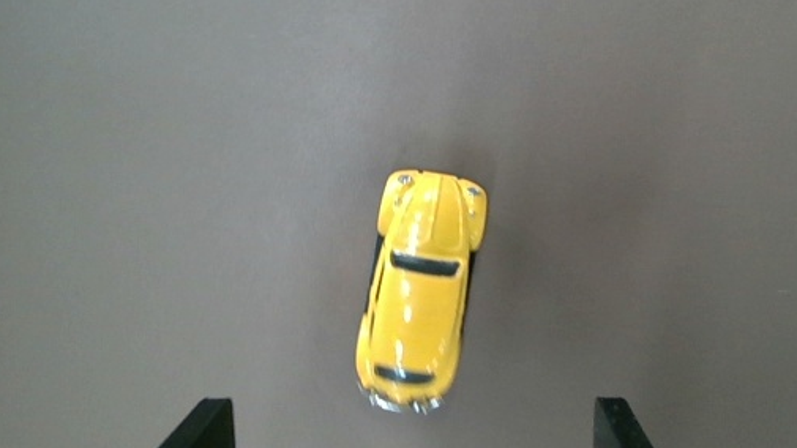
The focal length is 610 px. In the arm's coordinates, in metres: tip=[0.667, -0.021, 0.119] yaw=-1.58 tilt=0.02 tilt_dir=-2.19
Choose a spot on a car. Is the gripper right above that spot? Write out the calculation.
Car: pixel (417, 289)
Where the gripper would land: (426, 305)
Offset right in the image: about -0.004 m
Offset up in the image: about 0.006 m
Image right, in the arm's axes = (cos(yaw), sin(yaw)) = (cos(-1.58), sin(-1.58)) = (-0.009, -1.000)
Image up, in the arm's axes = (-sin(yaw), cos(yaw)) = (1.000, -0.009)
Move = offset right * image right + offset up * image up = -0.004 * (-0.009, -1.000) + 0.006 * (1.000, -0.009) = (0.006, 0.004) m
Target = tip + move = (0.667, -0.021) + (0.006, 0.004) = (0.673, -0.017) m
Length of the move = sqrt(0.006^2 + 0.004^2) = 0.007 m
Lined up (within 0.02 m)? 0.007 < 0.02, so yes
